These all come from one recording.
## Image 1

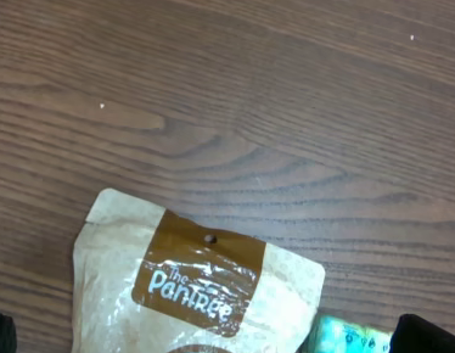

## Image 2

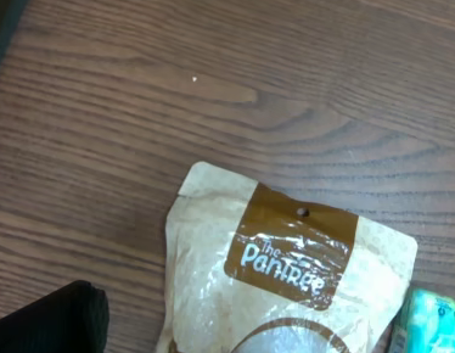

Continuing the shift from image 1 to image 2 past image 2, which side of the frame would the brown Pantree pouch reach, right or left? right
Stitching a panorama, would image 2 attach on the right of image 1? no
